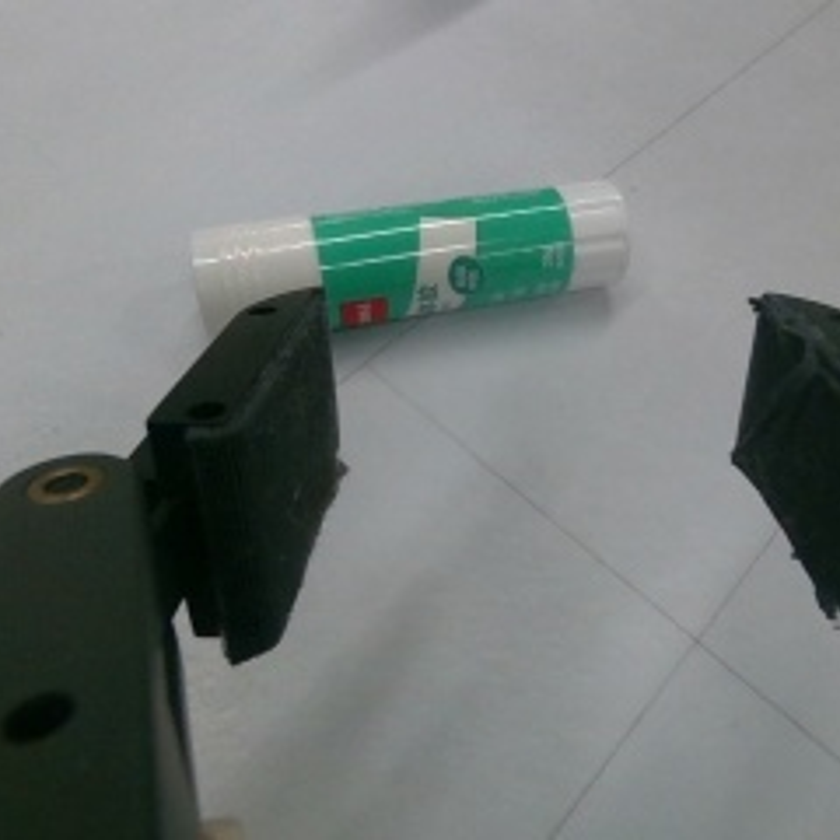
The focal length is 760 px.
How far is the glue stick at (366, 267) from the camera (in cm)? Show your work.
Physical size ≈ 9.4 cm
Opposite edges: (196, 288), (624, 236)
Size in pixels = √((624 - 196)² + (288 - 236)²) = 431 px
Depth = focal length · physical size / size in pixels = 760 · 9.4 / 431 = 16.6 cm
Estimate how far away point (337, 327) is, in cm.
16.9
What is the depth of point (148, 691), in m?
0.06
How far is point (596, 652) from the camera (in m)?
0.14
